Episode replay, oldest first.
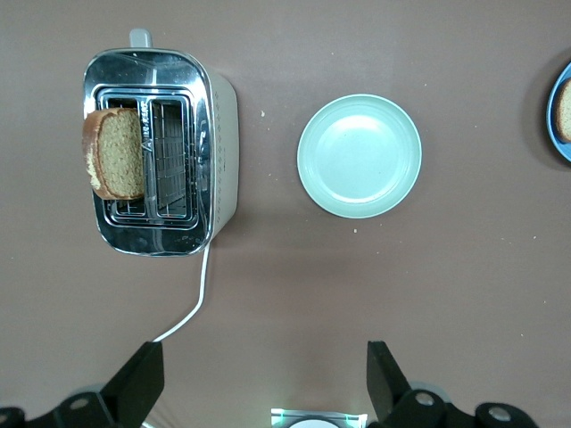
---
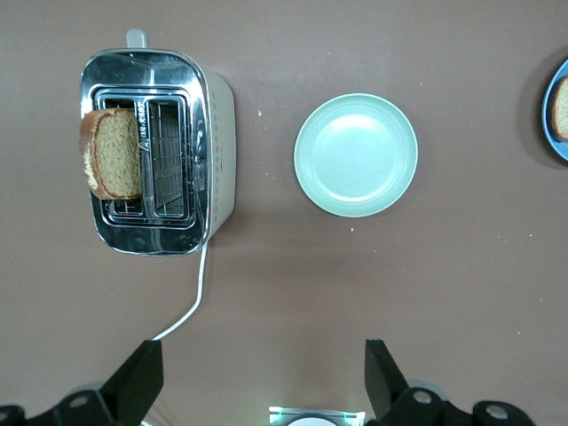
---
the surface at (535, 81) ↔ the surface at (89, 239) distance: 80.9 cm
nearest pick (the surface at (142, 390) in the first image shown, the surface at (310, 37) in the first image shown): The surface at (142, 390) in the first image shown
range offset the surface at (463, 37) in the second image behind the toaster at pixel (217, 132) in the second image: 8.8 cm
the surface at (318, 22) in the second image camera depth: 53.2 cm
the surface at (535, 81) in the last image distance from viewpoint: 54.0 cm
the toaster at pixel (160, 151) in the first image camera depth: 42.1 cm
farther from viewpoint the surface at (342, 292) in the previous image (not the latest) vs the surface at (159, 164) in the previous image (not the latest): The surface at (342, 292) in the previous image (not the latest)
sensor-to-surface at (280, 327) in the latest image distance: 66.2 cm
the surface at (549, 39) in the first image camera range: 52.5 cm
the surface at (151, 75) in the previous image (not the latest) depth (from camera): 38.6 cm
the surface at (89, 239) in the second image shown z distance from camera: 63.5 cm
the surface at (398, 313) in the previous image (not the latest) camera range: 64.5 cm
